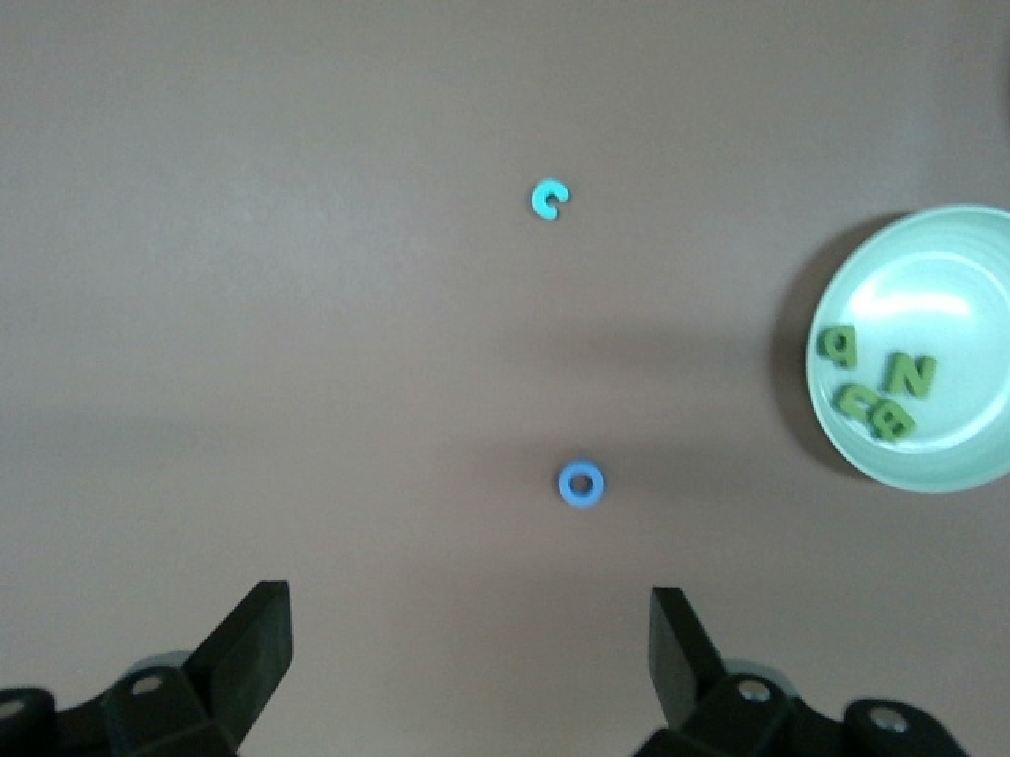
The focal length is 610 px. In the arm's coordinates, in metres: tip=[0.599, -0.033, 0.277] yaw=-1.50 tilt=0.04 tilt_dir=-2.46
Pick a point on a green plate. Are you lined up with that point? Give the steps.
Green plate: pixel (909, 330)
Where the gripper would land: (487, 423)
Offset right in the picture ~ 0.304 m
Offset up in the picture ~ 0.064 m
Picture right, in the arm's axes = (cos(yaw), sin(yaw)) = (cos(-1.50), sin(-1.50)) = (0.071, -0.997)
Picture up, in the arm's axes = (-sin(yaw), cos(yaw)) = (0.997, 0.071)
Move = offset right * picture right + offset up * picture up = 0.304 * (0.071, -0.997) + 0.064 * (0.997, 0.071) = (0.085, -0.299) m
New position = tip + move = (0.599, -0.033) + (0.085, -0.299) = (0.684, -0.332) m
Length of the move = sqrt(0.085**2 + (-0.299)**2) = 0.311 m
Lined up (within 0.02 m)? 0.311 >= 0.02, so no
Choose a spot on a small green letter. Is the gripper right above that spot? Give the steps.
Small green letter: pixel (909, 374)
Where the gripper would land: (487, 423)
Offset right in the picture ~ 0.300 m
Offset up in the picture ~ 0.033 m
Picture right, in the arm's axes = (cos(yaw), sin(yaw)) = (cos(-1.50), sin(-1.50)) = (0.071, -0.997)
Picture up, in the arm's axes = (-sin(yaw), cos(yaw)) = (0.997, 0.071)
Move = offset right * picture right + offset up * picture up = 0.300 * (0.071, -0.997) + 0.033 * (0.997, 0.071) = (0.054, -0.297) m
New position = tip + move = (0.599, -0.033) + (0.054, -0.297) = (0.653, -0.330) m
Length of the move = sqrt(0.054**2 + (-0.297)**2) = 0.302 m
Lined up (within 0.02 m)? 0.302 >= 0.02, so no
